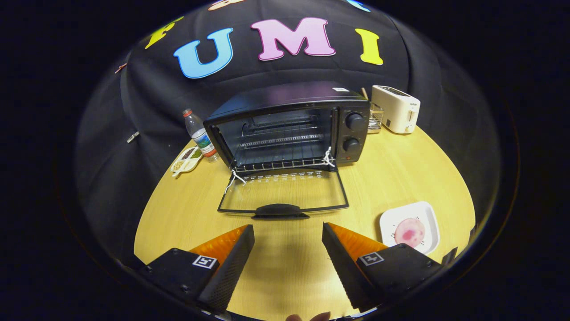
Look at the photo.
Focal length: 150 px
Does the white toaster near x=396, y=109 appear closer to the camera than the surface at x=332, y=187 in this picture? No.
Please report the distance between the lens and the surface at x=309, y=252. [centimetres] Around 21.8 centimetres.
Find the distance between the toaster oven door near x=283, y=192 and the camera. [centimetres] Around 32.0 centimetres.
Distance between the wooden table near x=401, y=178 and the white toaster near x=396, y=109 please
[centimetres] Around 28.3 centimetres.
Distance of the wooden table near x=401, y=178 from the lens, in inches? Around 11.5 inches.
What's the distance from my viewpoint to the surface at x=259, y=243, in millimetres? Around 245 millimetres.
